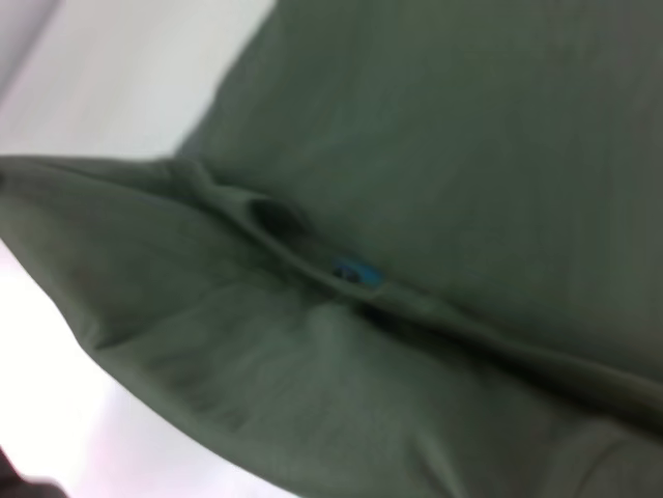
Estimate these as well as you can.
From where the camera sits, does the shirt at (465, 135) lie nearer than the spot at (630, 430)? no
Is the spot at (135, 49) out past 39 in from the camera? no
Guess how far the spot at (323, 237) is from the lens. 0.468 m
